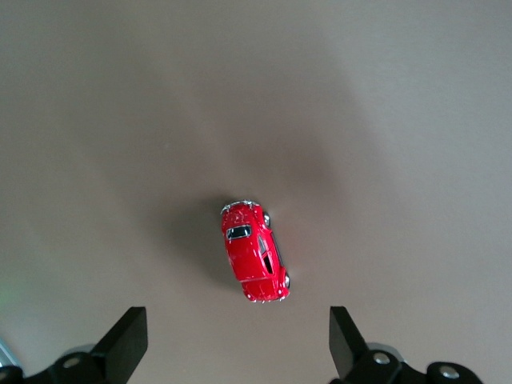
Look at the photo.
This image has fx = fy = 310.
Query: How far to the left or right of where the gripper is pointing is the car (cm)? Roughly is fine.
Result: Right: 1 centimetre.
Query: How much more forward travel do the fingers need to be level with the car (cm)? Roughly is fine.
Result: 10 centimetres.
